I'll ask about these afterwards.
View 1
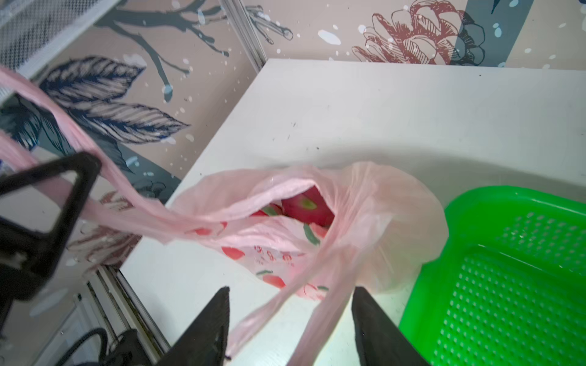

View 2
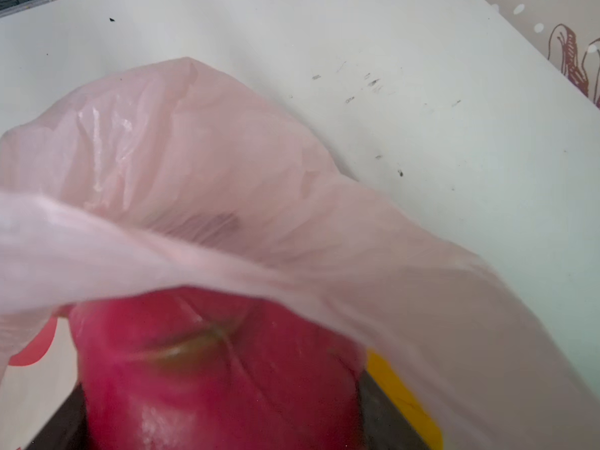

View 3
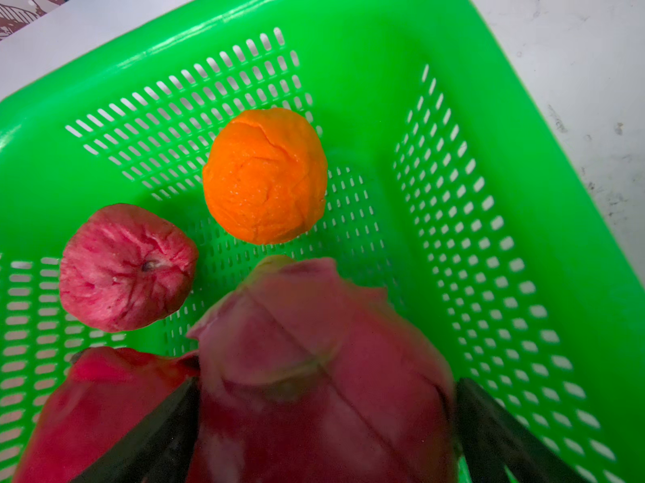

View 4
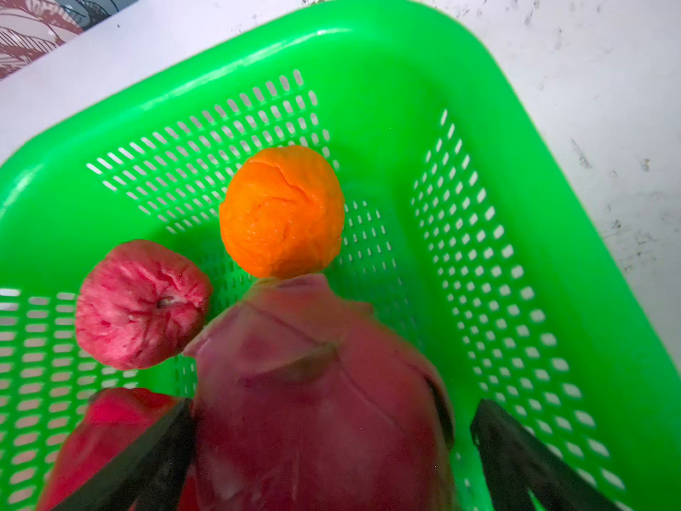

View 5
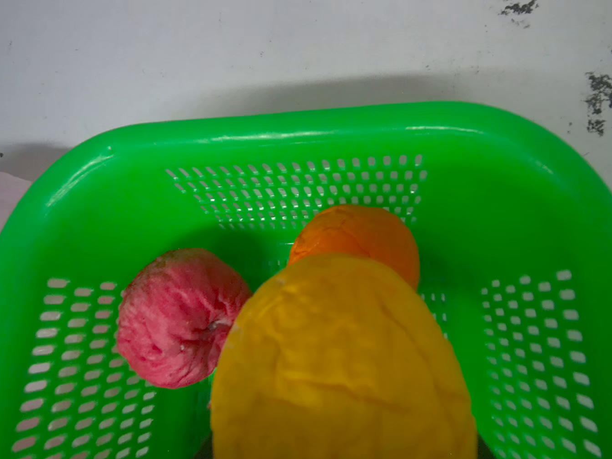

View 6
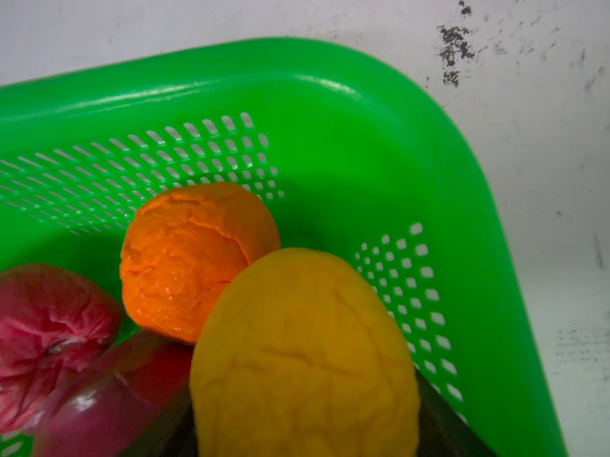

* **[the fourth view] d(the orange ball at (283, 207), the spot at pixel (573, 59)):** 22.8 centimetres
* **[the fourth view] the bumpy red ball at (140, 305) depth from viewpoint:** 15.2 centimetres
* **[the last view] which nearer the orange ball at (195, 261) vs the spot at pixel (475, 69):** the orange ball at (195, 261)
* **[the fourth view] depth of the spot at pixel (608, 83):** 19.2 centimetres
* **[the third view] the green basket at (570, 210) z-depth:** 7.6 centimetres
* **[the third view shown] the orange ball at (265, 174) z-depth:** 13.0 centimetres
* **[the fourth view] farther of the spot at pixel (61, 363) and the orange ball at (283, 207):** the spot at pixel (61, 363)
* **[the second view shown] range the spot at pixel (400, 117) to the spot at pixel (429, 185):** 7.1 centimetres
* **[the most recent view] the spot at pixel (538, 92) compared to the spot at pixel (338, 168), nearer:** the spot at pixel (338, 168)
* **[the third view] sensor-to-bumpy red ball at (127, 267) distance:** 15.0 centimetres
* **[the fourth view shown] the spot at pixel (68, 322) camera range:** 16.6 centimetres
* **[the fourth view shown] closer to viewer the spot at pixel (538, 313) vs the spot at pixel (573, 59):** the spot at pixel (538, 313)
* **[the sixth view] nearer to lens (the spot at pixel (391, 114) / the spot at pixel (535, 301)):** the spot at pixel (391, 114)
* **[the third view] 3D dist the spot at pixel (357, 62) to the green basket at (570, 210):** 11.3 centimetres
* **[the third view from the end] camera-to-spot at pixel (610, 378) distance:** 8.1 centimetres
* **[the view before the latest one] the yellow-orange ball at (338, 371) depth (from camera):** 6.2 centimetres
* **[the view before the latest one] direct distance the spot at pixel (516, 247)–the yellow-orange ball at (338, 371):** 12.1 centimetres
